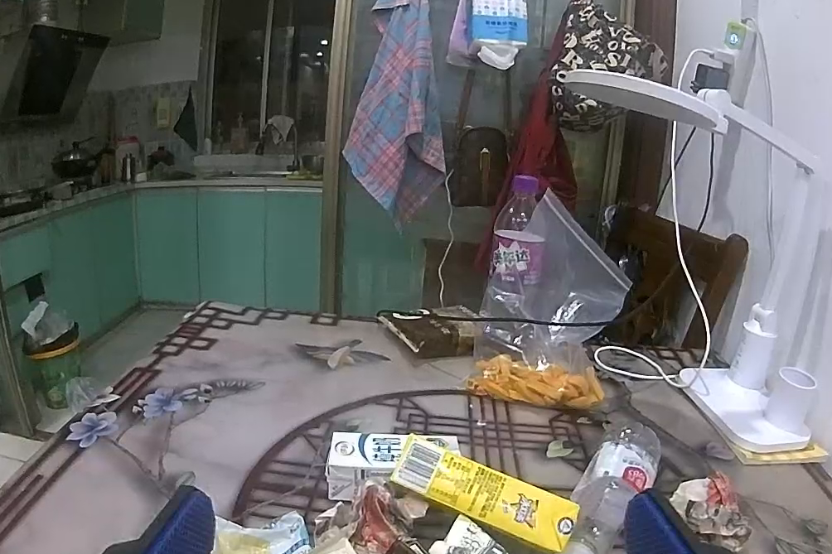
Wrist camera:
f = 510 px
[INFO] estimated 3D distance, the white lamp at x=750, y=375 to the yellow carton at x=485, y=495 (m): 0.50
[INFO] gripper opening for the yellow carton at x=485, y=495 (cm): 4
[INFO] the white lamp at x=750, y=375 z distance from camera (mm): 601
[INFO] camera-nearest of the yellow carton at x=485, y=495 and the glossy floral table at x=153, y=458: yellow carton
